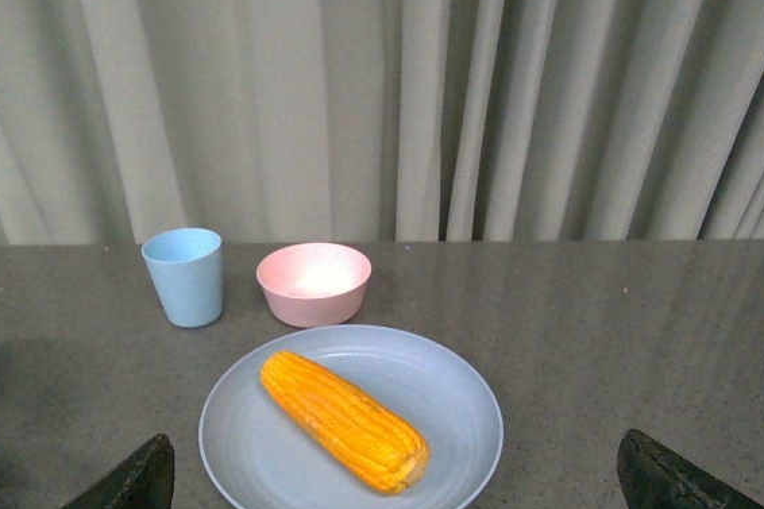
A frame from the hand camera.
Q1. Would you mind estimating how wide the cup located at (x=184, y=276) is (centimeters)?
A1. About 6.6cm.

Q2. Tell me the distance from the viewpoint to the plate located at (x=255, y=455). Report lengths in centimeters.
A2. About 39.1cm.

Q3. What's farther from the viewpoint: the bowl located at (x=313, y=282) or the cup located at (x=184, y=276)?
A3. The bowl, by depth.

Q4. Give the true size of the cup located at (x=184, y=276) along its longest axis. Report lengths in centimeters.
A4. It measures roughly 10.2cm.

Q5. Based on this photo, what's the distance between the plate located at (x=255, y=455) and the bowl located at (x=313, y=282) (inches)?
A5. Roughly 10.2in.

